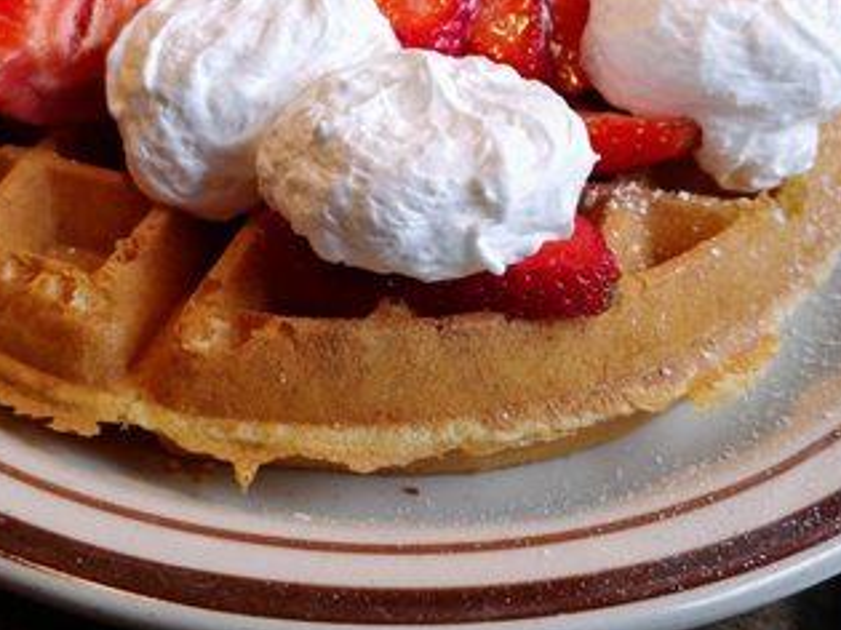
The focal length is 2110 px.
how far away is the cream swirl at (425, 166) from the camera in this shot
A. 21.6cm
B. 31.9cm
B
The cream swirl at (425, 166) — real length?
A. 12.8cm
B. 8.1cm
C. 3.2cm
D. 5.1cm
D
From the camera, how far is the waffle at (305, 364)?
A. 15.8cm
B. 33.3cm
B
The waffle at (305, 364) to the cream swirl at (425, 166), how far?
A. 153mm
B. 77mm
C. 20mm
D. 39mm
D
